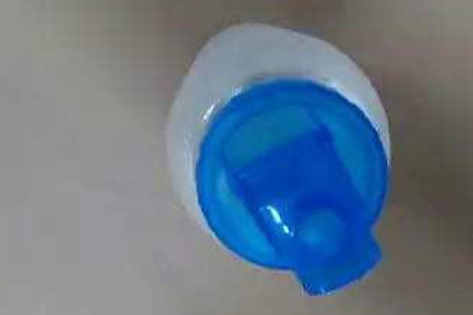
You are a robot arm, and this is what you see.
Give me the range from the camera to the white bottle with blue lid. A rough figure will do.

173 mm

